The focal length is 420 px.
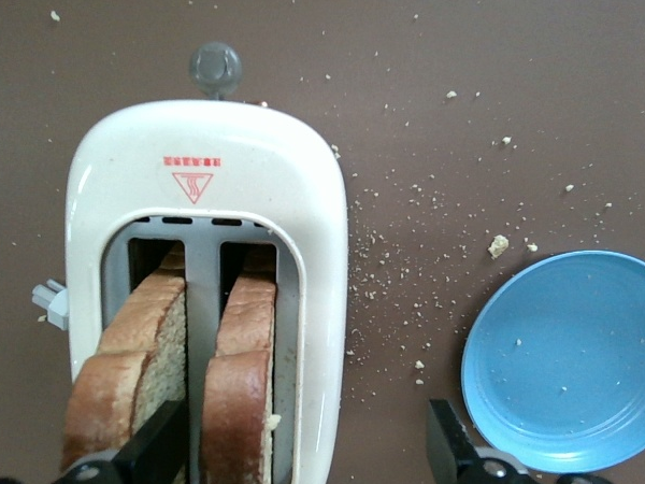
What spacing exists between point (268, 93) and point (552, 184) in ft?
0.79

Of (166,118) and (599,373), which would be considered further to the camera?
(599,373)

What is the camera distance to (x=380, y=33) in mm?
321

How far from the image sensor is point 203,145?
0.18 metres

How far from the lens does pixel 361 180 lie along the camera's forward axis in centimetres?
33.8

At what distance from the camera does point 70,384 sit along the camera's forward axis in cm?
36.6

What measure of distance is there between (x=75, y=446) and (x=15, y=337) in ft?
0.99

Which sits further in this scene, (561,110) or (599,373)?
(599,373)

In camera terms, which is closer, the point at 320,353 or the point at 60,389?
the point at 320,353

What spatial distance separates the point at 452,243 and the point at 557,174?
102 mm

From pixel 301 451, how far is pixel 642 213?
1.105 feet

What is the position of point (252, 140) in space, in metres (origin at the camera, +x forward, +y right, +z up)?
(0.177, -0.030, 0.043)

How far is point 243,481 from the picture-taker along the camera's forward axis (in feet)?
0.41

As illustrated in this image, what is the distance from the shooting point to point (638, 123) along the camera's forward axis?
0.33 metres

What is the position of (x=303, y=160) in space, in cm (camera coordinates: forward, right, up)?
(18.0, -0.8, 3.5)

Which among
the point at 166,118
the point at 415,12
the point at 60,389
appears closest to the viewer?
the point at 166,118

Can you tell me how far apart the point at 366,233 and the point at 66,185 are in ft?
0.81

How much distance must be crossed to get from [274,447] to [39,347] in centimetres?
27.2

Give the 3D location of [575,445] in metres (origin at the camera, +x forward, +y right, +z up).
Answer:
(0.358, 0.226, -0.182)

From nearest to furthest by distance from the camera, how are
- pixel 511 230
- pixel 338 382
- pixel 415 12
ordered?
pixel 338 382, pixel 415 12, pixel 511 230

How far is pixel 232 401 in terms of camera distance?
0.425ft

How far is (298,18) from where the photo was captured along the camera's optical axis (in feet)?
1.05

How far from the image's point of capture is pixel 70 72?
0.33 meters
